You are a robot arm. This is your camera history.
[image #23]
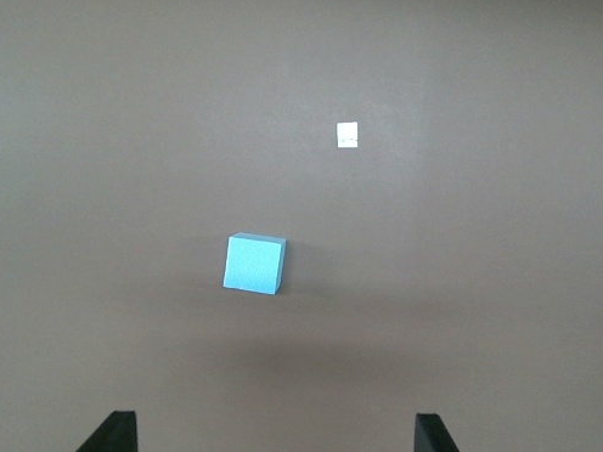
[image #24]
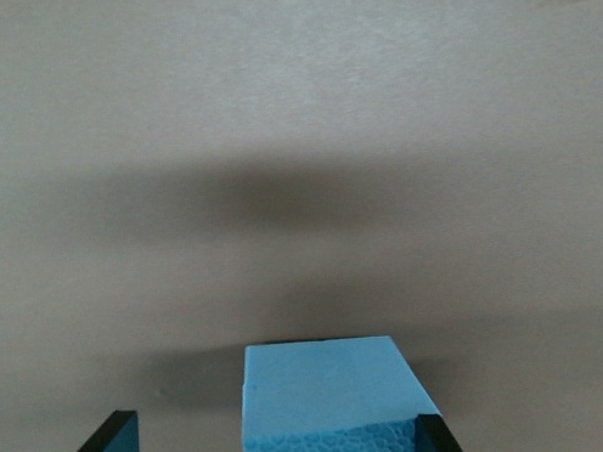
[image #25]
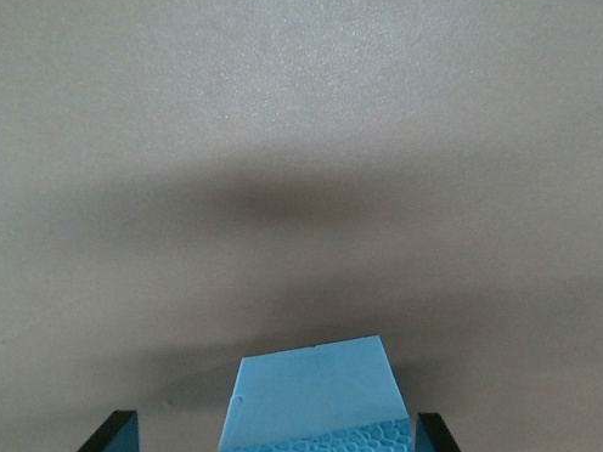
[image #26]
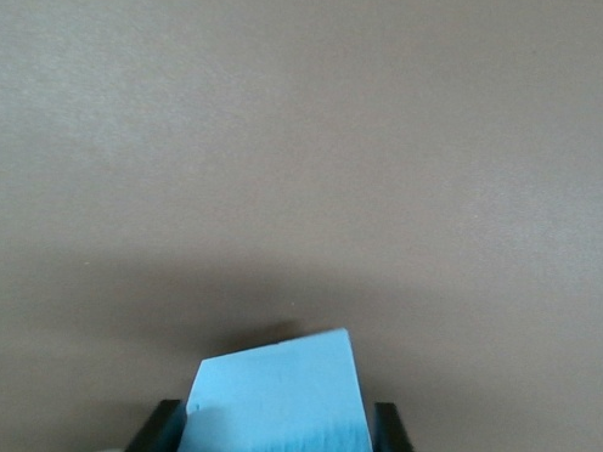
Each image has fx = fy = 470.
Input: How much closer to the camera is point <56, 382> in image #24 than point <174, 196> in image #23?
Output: 39.6 centimeters
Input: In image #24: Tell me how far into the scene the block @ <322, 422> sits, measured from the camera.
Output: 14.1 centimeters
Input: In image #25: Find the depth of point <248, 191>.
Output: 18.5 centimeters
